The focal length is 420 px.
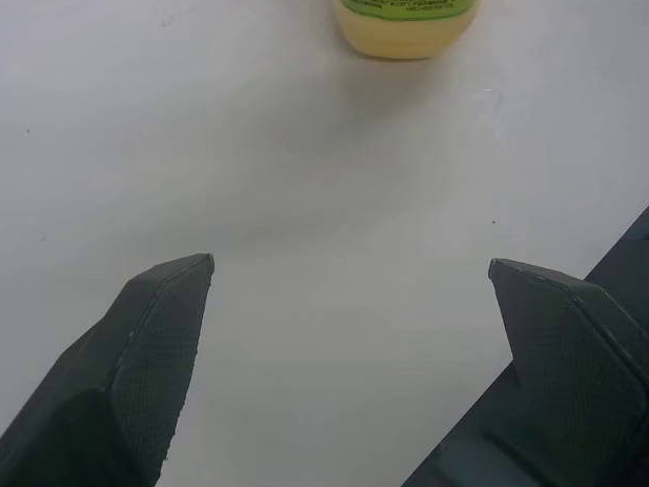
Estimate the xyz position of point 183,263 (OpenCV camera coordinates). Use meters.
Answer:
(-0.031, 0.004, 0.091)

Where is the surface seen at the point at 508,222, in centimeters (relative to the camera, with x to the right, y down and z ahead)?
(8.6, -1.0, 19.6)

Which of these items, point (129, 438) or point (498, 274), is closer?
point (129, 438)

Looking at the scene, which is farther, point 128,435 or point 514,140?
point 514,140

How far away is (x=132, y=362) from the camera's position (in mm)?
62

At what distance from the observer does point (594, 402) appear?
0.065 m

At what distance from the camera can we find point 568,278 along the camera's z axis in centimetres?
8.1

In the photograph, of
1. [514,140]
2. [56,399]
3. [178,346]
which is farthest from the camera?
[514,140]

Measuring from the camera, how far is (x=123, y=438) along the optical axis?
0.197ft

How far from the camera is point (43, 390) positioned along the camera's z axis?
0.058 meters

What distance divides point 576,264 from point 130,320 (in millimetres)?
196

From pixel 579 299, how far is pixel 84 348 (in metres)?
0.081

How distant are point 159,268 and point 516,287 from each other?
77mm

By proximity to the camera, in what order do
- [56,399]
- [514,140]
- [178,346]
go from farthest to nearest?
1. [514,140]
2. [178,346]
3. [56,399]

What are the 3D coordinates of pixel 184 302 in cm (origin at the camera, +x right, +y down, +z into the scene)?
(-2.8, 1.2, 8.3)

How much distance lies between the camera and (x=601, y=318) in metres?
0.067

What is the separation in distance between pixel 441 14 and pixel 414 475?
0.192 metres

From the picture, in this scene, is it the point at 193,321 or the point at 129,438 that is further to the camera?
the point at 193,321

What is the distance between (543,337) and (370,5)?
14.9cm

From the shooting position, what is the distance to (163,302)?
7.2 centimetres

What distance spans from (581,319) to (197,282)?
7.4 centimetres

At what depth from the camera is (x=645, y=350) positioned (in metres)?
0.062

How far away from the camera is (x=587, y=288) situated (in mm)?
74
